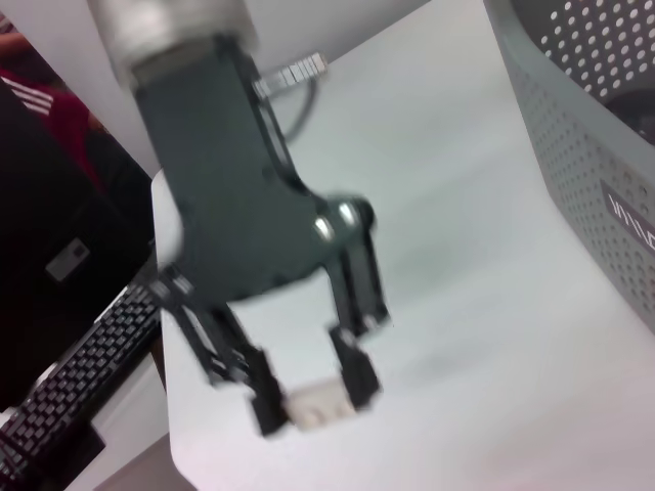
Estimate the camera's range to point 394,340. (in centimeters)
41.3
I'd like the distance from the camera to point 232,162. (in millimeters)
222
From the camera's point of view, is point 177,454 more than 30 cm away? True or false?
True.
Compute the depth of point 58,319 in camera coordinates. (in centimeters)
75.7
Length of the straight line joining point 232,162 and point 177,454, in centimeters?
28.8
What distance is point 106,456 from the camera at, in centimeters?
76.4
